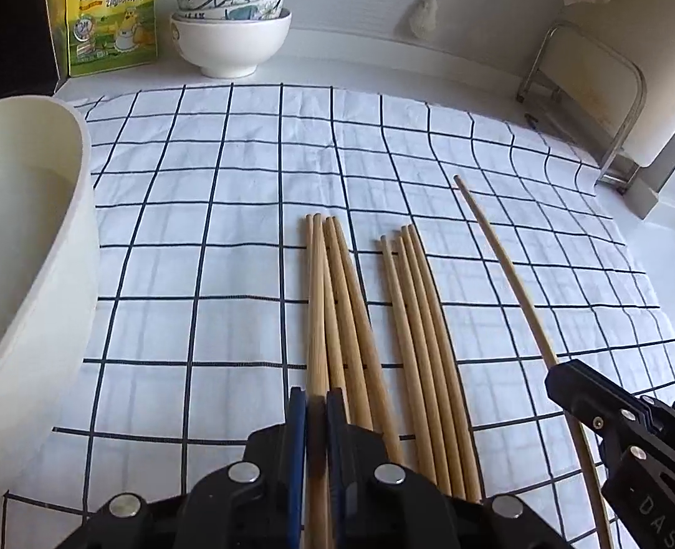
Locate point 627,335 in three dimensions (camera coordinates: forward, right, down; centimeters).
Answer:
(24.5, 24.0, 4.4)

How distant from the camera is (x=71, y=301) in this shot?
4.95 inches

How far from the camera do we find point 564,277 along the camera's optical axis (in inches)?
10.63

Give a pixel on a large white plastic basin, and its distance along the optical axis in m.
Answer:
(67,272), 0.118 m

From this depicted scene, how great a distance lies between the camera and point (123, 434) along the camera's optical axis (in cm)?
14.4

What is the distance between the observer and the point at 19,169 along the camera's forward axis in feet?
0.671

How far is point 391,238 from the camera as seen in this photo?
0.255 m

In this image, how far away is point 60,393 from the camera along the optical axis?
12.8cm

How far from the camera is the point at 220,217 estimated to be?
0.239 metres

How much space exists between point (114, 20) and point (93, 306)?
41.9 cm

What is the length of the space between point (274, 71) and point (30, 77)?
0.326m

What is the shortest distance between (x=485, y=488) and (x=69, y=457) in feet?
0.668

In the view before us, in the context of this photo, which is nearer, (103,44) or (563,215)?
(563,215)

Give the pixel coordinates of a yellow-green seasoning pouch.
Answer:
(111, 16)

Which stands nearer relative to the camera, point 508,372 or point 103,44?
point 508,372

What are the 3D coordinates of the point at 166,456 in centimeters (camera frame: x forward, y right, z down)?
(14.3, -7.5, 8.0)

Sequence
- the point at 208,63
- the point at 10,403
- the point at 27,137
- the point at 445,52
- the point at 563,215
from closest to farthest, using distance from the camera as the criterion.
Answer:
the point at 10,403 → the point at 27,137 → the point at 563,215 → the point at 208,63 → the point at 445,52

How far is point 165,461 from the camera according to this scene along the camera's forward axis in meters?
0.141

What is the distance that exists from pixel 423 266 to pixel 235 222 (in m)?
0.123
